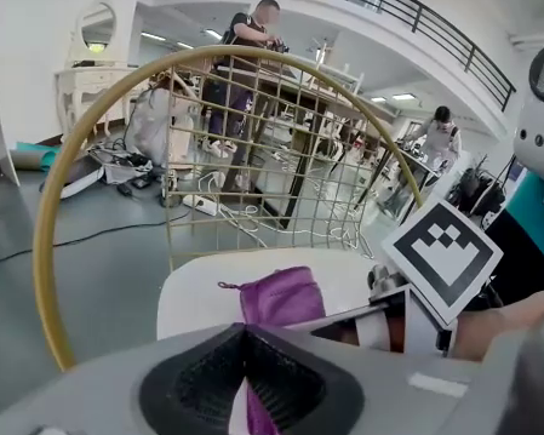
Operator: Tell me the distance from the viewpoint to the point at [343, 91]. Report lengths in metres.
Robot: It's roughly 0.293 metres from the lens.
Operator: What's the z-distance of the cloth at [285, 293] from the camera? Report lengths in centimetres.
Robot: Roughly 16.4 centimetres from the viewpoint.
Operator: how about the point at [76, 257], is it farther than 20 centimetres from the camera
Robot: Yep.
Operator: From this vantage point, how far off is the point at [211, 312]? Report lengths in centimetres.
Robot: Approximately 17.6 centimetres.
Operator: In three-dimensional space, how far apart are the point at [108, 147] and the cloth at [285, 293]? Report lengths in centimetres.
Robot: Best guess: 173.2 centimetres.
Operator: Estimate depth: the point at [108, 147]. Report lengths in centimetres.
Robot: 109.1 centimetres, roughly.
